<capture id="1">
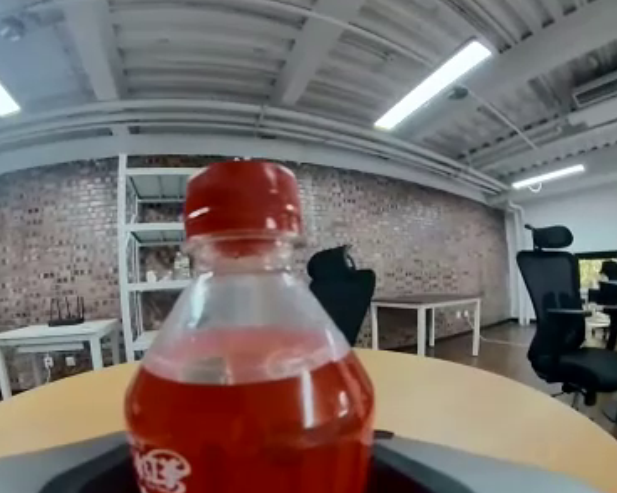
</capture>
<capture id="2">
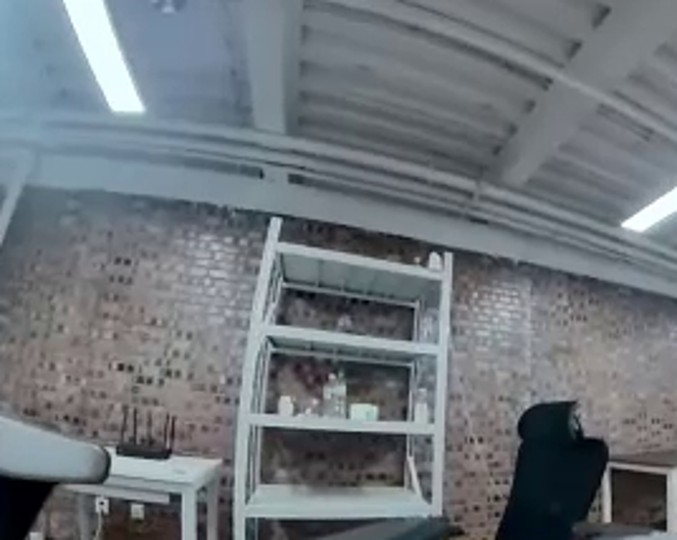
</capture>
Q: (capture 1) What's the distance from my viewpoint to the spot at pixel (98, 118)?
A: 173 centimeters
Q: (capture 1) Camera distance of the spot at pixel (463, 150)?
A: 385 centimeters
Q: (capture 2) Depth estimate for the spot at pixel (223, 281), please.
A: 269 centimeters
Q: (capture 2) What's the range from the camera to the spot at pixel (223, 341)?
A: 255 centimeters
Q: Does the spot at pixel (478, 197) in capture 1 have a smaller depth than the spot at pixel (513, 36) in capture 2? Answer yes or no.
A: no
